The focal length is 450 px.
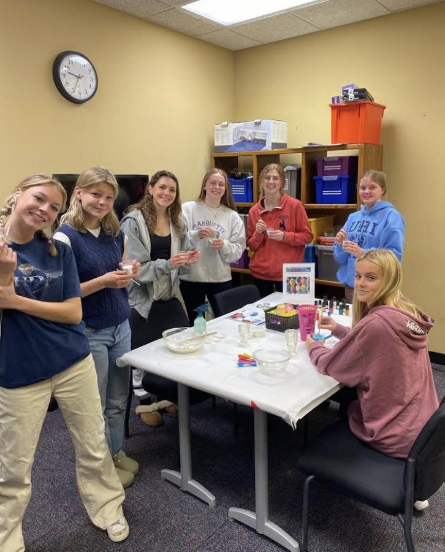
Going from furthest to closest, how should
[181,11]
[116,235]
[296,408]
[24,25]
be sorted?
1. [181,11]
2. [24,25]
3. [116,235]
4. [296,408]

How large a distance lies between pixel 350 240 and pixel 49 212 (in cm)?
225

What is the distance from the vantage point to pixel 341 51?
160 inches

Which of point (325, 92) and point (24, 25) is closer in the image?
point (24, 25)

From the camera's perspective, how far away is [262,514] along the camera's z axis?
1.95 metres

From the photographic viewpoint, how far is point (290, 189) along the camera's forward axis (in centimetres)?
419

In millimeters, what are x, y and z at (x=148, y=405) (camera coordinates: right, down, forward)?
(-492, 859, 3008)

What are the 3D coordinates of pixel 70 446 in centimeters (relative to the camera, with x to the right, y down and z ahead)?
(-90, 101, 269)

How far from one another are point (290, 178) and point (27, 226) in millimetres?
2969

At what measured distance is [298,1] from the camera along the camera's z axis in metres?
3.53

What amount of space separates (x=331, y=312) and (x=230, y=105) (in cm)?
303

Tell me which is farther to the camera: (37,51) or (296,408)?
(37,51)

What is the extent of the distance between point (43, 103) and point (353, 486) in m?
3.14

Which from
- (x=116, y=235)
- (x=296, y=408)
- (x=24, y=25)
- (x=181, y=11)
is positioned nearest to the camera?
(x=296, y=408)

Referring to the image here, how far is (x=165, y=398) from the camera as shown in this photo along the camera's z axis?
240cm

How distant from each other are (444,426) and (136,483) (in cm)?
156

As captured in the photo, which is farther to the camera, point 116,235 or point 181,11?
point 181,11

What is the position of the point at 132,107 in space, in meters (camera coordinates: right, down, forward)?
(-0.78, -1.45, 3.89)

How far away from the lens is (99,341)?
2.10m

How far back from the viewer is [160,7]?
3.55 m

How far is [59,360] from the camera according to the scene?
5.57 ft

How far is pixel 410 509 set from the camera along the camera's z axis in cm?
154

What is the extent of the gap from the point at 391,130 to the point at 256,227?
5.07 ft
